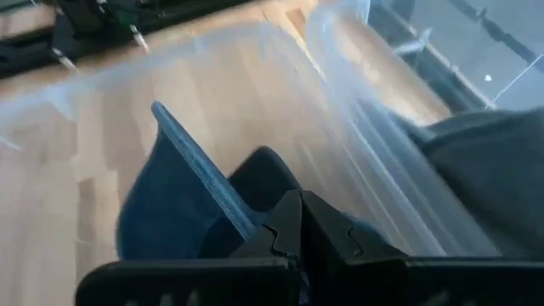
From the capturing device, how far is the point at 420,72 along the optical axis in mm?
325

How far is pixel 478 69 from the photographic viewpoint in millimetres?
253

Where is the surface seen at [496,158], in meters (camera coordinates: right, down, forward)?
(0.078, 0.002, 0.096)

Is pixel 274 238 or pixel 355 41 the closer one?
pixel 274 238

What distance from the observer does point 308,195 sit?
9.9 cm

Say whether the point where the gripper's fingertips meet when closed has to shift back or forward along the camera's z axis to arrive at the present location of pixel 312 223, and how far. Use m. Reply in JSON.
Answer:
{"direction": "back", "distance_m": 0.029}

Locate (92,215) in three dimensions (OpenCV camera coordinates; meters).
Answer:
(-0.189, 0.064, 0.278)

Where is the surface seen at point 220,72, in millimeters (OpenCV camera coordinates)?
(-76, -108, 369)

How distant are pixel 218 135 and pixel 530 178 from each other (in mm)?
273

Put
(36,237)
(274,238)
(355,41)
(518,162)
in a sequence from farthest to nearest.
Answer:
(355,41) > (36,237) > (518,162) > (274,238)

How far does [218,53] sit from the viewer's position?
38.9 cm

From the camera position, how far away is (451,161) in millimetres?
110

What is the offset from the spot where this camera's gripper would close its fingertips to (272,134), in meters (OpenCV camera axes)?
(-0.016, -0.039, 0.198)

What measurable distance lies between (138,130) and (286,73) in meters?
0.197

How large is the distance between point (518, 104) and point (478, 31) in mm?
71

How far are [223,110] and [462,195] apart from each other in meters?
0.274

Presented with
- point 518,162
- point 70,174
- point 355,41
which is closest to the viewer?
point 518,162

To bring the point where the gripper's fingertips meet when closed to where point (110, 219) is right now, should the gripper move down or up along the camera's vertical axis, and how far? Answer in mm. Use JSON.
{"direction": "down", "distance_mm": 48}

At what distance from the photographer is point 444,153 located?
113mm

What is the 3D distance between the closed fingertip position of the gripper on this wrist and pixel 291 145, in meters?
0.190

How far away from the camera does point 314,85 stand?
1.113 ft

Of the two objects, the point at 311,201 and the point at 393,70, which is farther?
the point at 393,70

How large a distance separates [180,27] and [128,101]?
0.512 feet

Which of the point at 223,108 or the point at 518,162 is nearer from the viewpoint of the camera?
the point at 518,162

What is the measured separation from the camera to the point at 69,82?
15.35 inches

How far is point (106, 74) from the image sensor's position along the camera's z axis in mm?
392

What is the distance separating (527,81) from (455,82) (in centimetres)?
7.0
